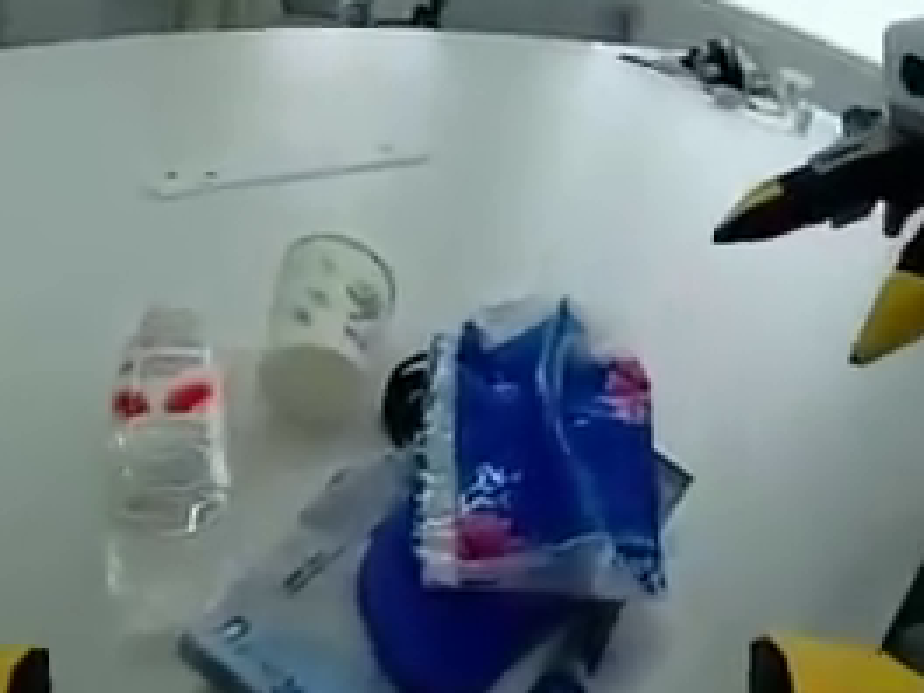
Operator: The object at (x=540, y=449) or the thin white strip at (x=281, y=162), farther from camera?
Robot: the thin white strip
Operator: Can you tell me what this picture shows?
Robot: A white table holds a clear plastic bottle with red marks, a pale patterned cup and a pile of blue items topped by a shiny blue packet, with black and yellow gripper tips at the edges.
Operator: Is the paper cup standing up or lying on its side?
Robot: lying on its side
